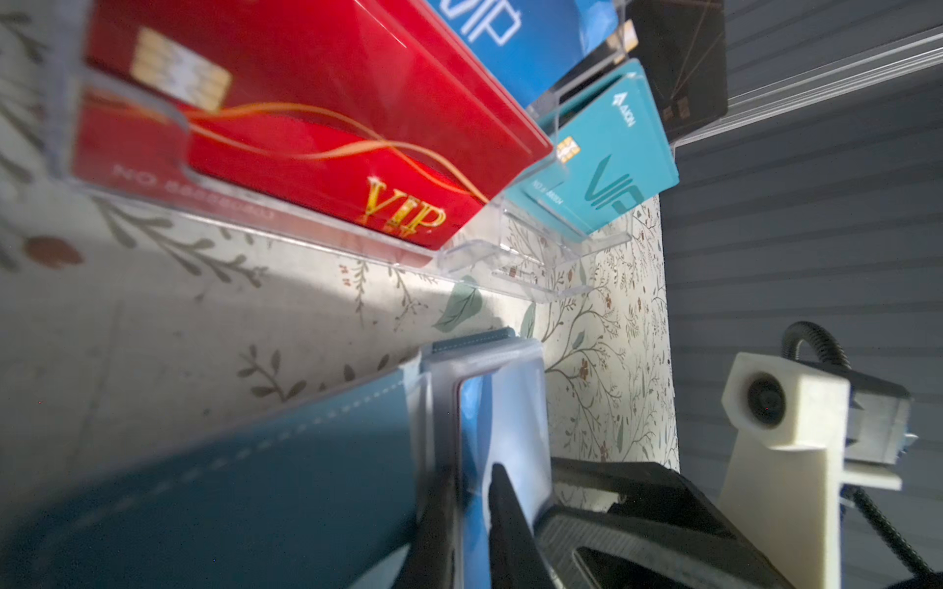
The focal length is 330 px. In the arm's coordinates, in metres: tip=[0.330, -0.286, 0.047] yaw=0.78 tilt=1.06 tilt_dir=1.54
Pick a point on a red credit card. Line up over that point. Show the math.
Red credit card: at (345, 111)
Where the gripper would land: (466, 485)
Gap right in the image ≈ -0.048 m
Gap up in the image ≈ 0.080 m
Image right, in the arm's axes = (cos(yaw), sin(yaw)) = (cos(0.78), sin(0.78)) = (0.711, 0.703)
Image up, in the arm's axes = (-sin(yaw), cos(yaw)) = (-0.703, 0.711)
Move = gap right × image right + gap up × image up = -0.048 × (0.711, 0.703) + 0.080 × (-0.703, 0.711) = (-0.090, 0.023) m
Goal = tip + move = (0.330, -0.286) + (-0.090, 0.023) = (0.240, -0.263) m
Distance to move = √((-0.090)² + 0.023²) = 0.093 m
Lined up already (within 0.02 m)? 0.093 ≥ 0.02, so no
